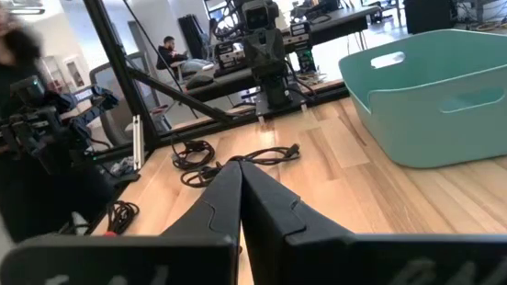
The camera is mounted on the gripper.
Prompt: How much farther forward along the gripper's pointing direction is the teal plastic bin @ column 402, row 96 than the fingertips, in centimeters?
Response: I'd say 23.2 centimeters.

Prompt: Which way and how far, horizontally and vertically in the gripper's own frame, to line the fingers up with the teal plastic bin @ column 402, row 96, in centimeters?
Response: It's 20.8 centimeters right and 3.6 centimeters down.

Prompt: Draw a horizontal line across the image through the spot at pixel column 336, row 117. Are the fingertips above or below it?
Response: In the image, the fingertips are below the spot at pixel column 336, row 117.

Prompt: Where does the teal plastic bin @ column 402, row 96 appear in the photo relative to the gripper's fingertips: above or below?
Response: The teal plastic bin @ column 402, row 96 appears above the gripper's fingertips in the photo.

